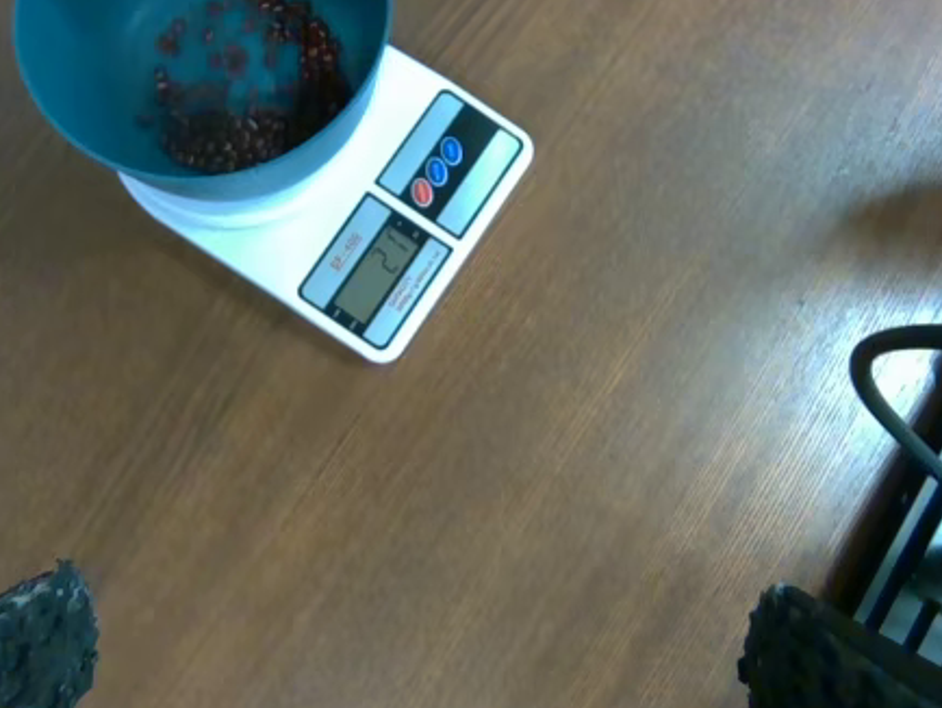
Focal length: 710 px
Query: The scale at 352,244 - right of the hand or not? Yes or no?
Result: No.
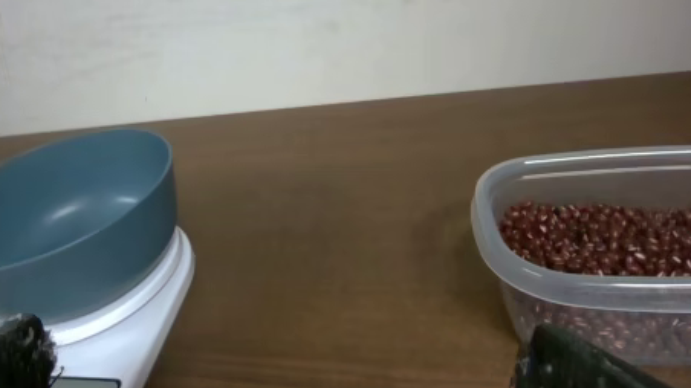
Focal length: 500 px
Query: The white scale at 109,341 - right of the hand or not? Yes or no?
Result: No.
